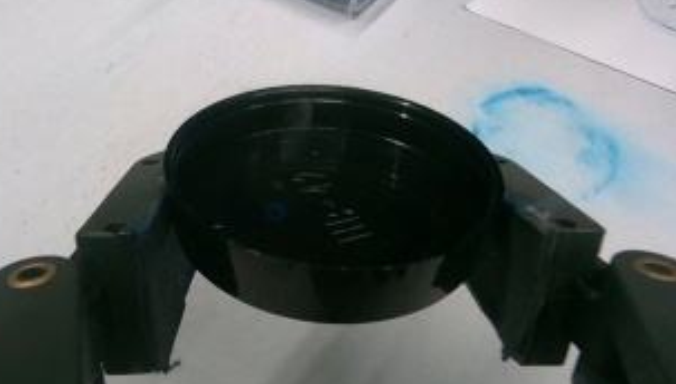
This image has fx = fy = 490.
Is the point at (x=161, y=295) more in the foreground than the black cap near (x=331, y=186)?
Yes.
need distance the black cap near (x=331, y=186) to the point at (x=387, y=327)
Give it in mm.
Approx. 52 millimetres.
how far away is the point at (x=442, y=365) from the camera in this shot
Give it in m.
Approx. 0.129 metres.
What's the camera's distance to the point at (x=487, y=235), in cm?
Approx. 8.5 centimetres.
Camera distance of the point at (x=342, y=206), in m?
Approx. 0.100 metres.
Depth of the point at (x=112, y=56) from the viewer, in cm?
Approx. 20.0 centimetres.
